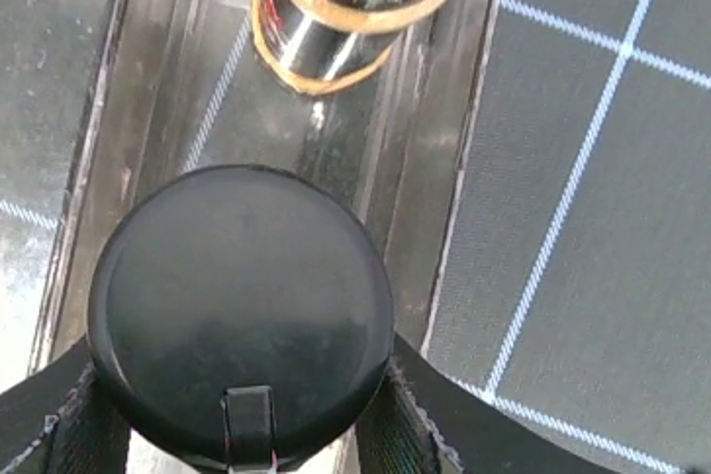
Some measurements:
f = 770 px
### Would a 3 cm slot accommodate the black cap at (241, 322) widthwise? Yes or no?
No

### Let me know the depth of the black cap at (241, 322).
In camera coordinates, the black cap at (241, 322) has a depth of 10.0 cm.

